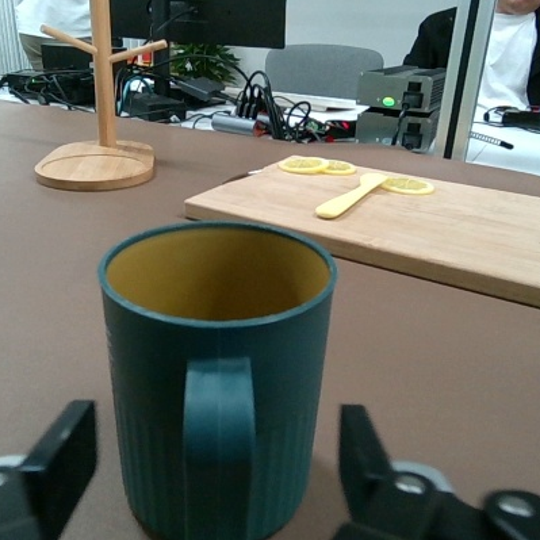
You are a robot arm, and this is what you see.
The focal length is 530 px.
### fingertips to the cup at (217, 305), full move in tool frame pls
Give it in metres. Roughly is fine.
0.00 left, 0.03 up, 0.07 forward

### fingertips to the wooden cutting board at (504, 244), full move in tool frame pls
Give it in metres. Roughly is fine.
0.22 right, 0.04 up, 0.27 forward

